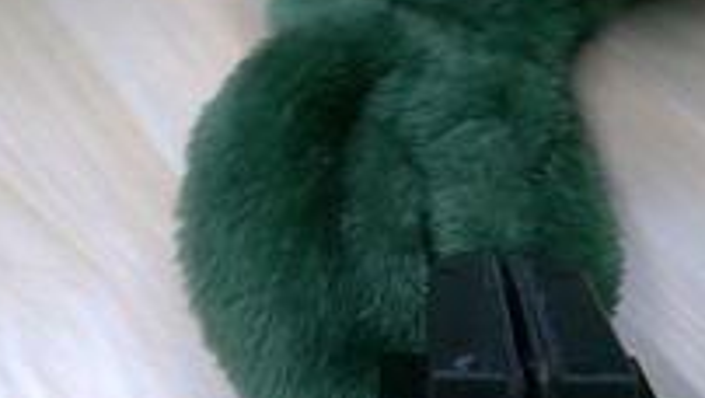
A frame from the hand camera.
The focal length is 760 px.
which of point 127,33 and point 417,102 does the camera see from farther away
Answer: point 127,33
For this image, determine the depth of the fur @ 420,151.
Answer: 4.4 inches
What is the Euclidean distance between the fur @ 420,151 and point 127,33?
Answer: 3.4 inches
